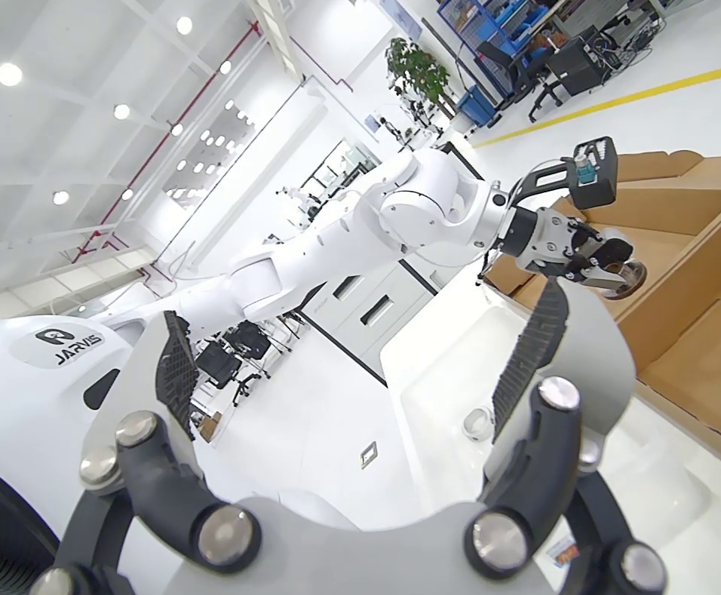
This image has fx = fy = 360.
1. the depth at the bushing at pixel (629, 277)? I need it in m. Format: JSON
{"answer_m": 0.40}
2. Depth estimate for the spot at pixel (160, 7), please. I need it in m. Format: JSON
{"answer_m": 3.76}
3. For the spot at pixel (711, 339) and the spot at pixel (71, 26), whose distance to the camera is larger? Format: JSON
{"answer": "spot at pixel (71, 26)"}
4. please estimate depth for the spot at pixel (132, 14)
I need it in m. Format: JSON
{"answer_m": 3.55}
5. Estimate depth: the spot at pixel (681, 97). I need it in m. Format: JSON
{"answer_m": 1.89}
